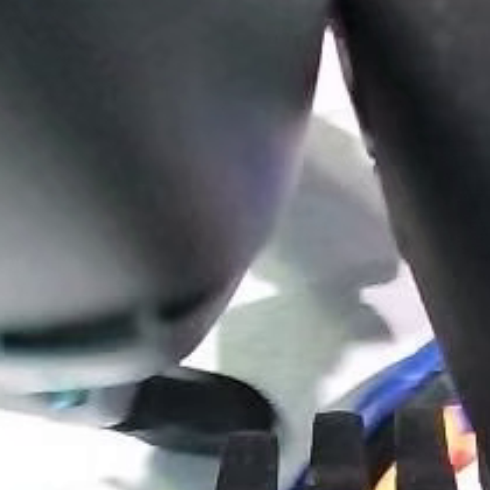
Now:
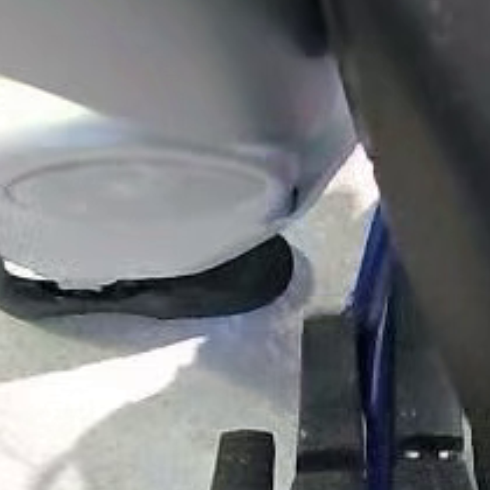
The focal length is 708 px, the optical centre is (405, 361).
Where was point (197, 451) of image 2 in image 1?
out of view
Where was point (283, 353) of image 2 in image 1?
out of view
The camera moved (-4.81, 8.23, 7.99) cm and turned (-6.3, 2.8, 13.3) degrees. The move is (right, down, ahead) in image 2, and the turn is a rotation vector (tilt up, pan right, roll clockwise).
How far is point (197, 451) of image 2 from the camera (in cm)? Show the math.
In image 1: out of view, so can't triangulate
Depth ≈ 45.5 cm
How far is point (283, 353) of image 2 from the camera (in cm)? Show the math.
In image 1: out of view, so can't triangulate
Depth ≈ 47.4 cm
